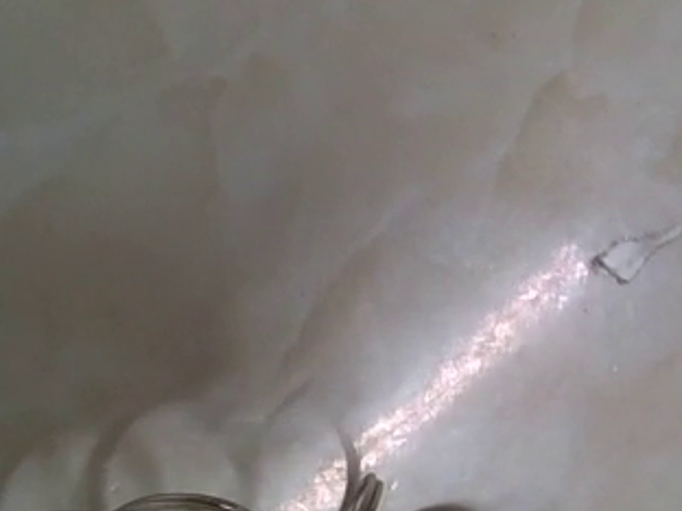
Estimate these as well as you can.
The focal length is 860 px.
At what distance from the camera does point (401, 20) appear? Roughly is fine. -> 12 cm
Work out how far point (79, 474) is from the camera's viewpoint. Roughly is fine. -> 12 cm
What is the distance between the camera and point (344, 387)? Roughly is fine. -> 12 cm
What distance separates point (523, 453) from point (438, 62)? Roughly is fine. -> 6 cm
